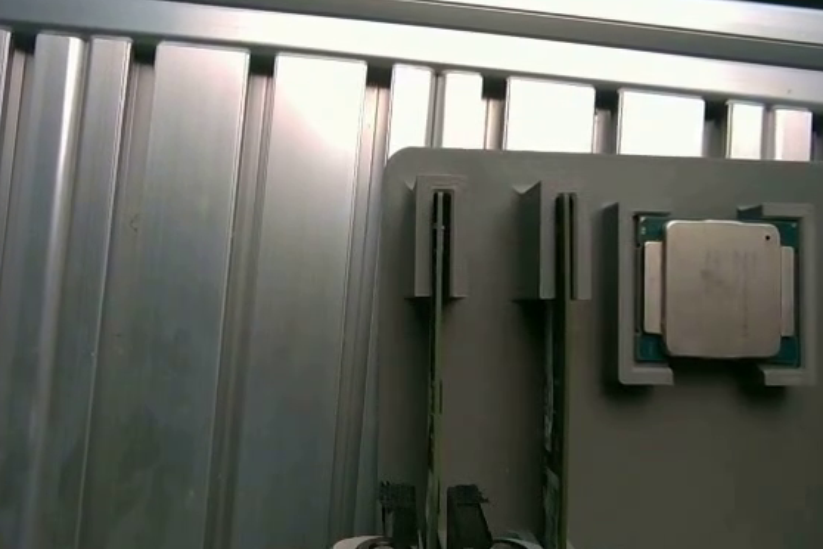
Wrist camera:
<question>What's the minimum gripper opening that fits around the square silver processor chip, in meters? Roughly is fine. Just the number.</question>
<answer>0.04</answer>
